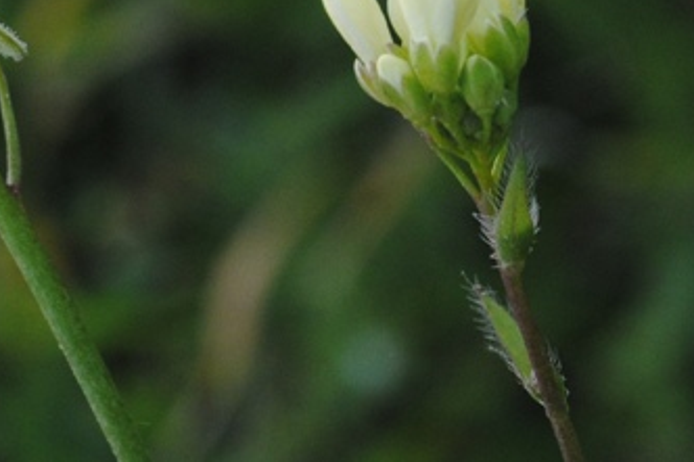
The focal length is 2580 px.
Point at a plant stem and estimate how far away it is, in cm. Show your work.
Pixel: (542, 366)
Endpoints: (506, 266), (575, 460)
Size in pixels = √((575 − 506)² + (460 − 266)²) = 206 px
Actual size ≈ 1.2 cm
Depth = focal length × actual size / size in pixels = 2580 × 1.2 / 206 = 15.0 cm
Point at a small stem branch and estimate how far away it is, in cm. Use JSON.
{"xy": [7, 120], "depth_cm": 14.8}
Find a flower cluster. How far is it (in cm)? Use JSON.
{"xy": [442, 42], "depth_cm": 16.8}
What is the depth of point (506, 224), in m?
0.149
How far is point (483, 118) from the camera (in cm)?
16.2
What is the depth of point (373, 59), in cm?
16.8
